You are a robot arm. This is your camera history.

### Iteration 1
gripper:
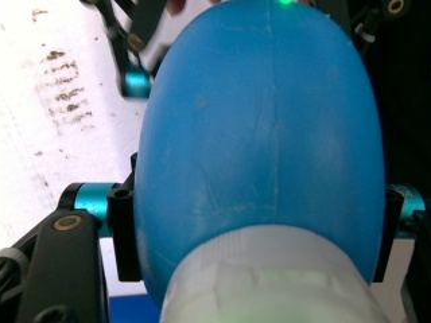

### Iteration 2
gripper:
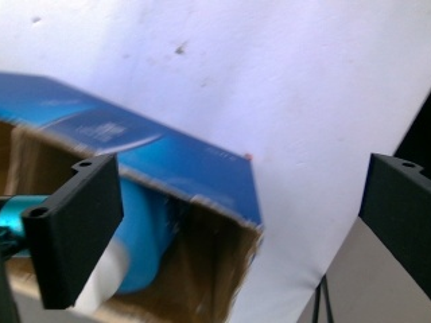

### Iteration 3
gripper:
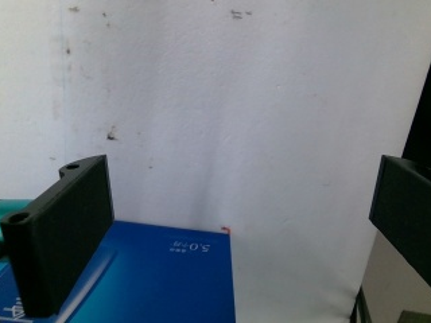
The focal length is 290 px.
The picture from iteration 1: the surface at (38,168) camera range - 286mm
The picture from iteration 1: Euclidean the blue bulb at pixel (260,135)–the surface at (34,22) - 263mm
